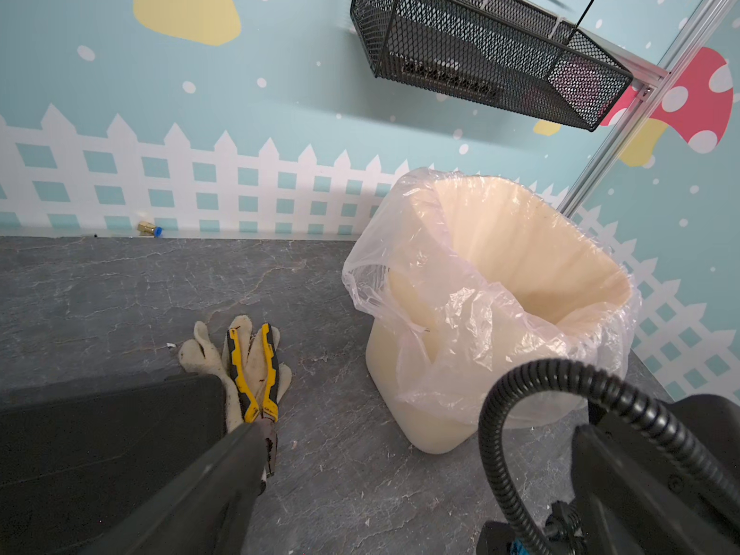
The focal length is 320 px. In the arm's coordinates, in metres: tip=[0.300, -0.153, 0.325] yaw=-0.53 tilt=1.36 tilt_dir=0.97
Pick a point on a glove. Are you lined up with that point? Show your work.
Glove: pixel (202, 352)
Where the gripper would land if lowered straight down: below the image
Error right in the image ≈ -0.170 m
Error up in the image ≈ 0.185 m
Image right, in the arm's axes = (cos(yaw), sin(yaw)) = (cos(-0.53), sin(-0.53)) = (0.863, -0.506)
Image up, in the arm's axes = (-sin(yaw), cos(yaw)) = (0.506, 0.863)
Move = error right × image right + error up × image up = -0.170 × (0.863, -0.506) + 0.185 × (0.506, 0.863) = (-0.053, 0.246) m
Goal = tip + move = (0.300, -0.153) + (-0.053, 0.246) = (0.247, 0.093) m
Length of the move = √((-0.053)² + 0.246²) = 0.252 m
Lined up (within 0.02 m)? 0.252 ≥ 0.02, so no
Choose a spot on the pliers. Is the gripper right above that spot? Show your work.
Pliers: pixel (270, 362)
Where the gripper would land if lowered straight down: below the image
Error right in the image ≈ -0.095 m
Error up in the image ≈ 0.189 m
Image right, in the arm's axes = (cos(yaw), sin(yaw)) = (cos(-0.53), sin(-0.53)) = (0.863, -0.506)
Image up, in the arm's axes = (-sin(yaw), cos(yaw)) = (0.506, 0.863)
Move = error right × image right + error up × image up = -0.095 × (0.863, -0.506) + 0.189 × (0.506, 0.863) = (0.014, 0.211) m
Goal = tip + move = (0.300, -0.153) + (0.014, 0.211) = (0.314, 0.058) m
Length of the move = √(0.014² + 0.211²) = 0.211 m
Lined up (within 0.02 m)? 0.211 ≥ 0.02, so no
